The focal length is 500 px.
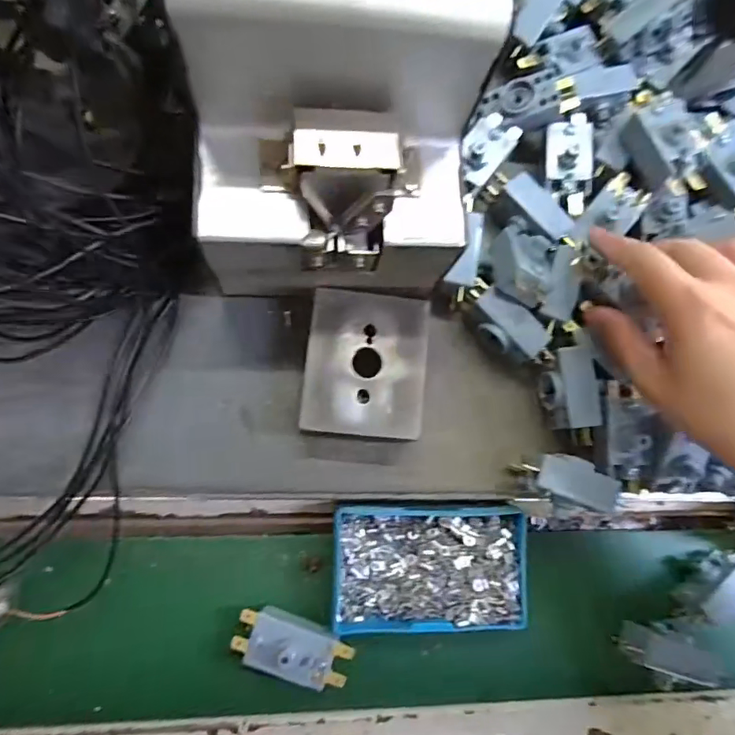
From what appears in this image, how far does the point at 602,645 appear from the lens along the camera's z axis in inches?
12.74

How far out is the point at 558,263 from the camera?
30.1 cm

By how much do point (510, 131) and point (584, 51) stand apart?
0.258 ft

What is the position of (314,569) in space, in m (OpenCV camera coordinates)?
(-0.033, 0.125, 0.308)

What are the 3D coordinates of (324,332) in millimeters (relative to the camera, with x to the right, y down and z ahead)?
(-24, -20, 277)

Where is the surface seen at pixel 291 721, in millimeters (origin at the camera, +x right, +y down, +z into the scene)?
(-44, 206, 291)

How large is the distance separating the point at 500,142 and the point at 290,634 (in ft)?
1.04

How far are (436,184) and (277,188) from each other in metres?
0.08

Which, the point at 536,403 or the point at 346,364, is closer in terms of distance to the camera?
the point at 346,364

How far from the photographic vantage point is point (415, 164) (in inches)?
9.50

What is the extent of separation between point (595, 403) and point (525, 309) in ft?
0.22

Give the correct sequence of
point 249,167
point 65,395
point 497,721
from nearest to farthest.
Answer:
point 249,167 → point 65,395 → point 497,721

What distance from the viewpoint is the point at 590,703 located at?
0.32m

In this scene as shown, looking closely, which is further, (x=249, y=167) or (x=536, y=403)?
(x=536, y=403)

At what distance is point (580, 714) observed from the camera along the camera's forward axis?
12.36 inches

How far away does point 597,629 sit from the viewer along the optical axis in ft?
1.07

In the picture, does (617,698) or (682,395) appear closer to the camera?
(682,395)

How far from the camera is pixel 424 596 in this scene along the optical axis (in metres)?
0.30

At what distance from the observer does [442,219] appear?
0.24 meters

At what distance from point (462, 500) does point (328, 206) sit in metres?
0.19

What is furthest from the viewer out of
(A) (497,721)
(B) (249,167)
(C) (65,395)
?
(A) (497,721)

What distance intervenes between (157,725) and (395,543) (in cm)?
16.6

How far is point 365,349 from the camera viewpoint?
0.28 metres
